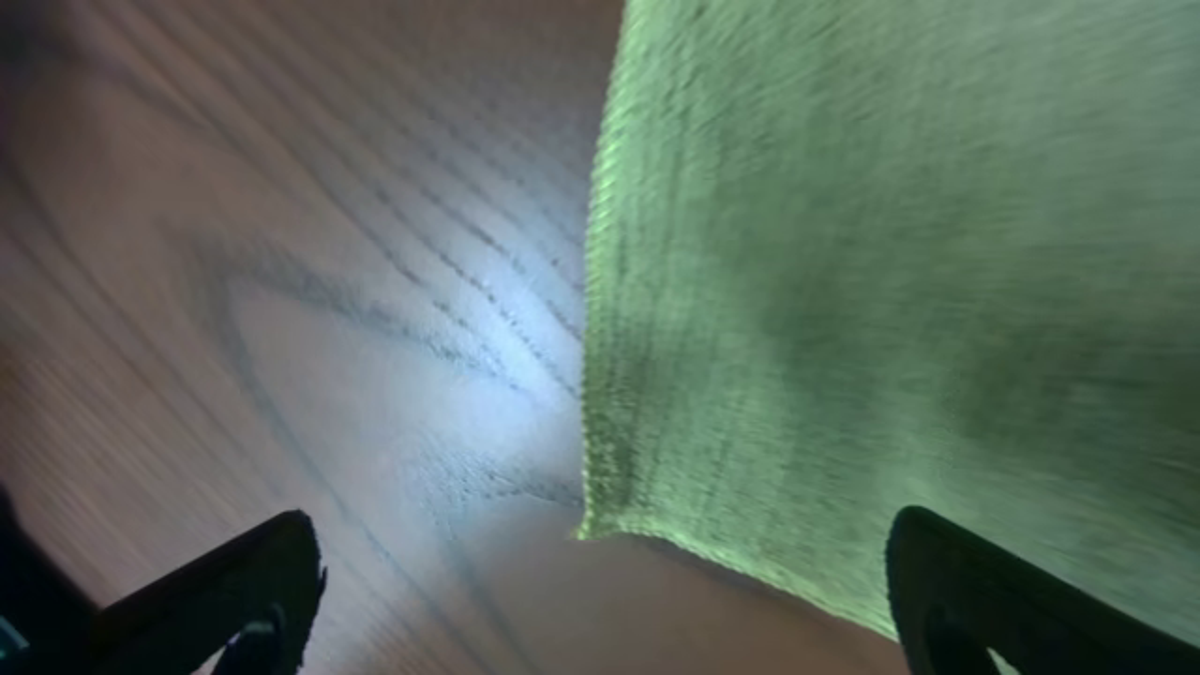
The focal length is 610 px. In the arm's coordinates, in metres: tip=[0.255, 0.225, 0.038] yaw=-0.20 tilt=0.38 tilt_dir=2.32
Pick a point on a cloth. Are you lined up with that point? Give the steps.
Cloth: at (882, 282)
Spot straight below the gripper: (664, 437)
Offset right in the picture ≈ 0.043 m
Offset up in the picture ≈ 0.038 m
Picture right, in the arm's axes = (cos(yaw), sin(yaw)) = (cos(-0.20), sin(-0.20)) = (0.980, -0.199)
Picture up, in the arm's axes = (-sin(yaw), cos(yaw)) = (0.199, 0.980)
Move = offset right × picture right + offset up × picture up = 0.043 × (0.980, -0.199) + 0.038 × (0.199, 0.980) = (0.050, 0.029) m
Target = tip + move = (0.255, 0.225) + (0.050, 0.029) = (0.305, 0.254) m
Length of the move = √(0.050² + 0.029²) = 0.058 m
Lined up (within 0.02 m)? 0.058 ≥ 0.02, so no
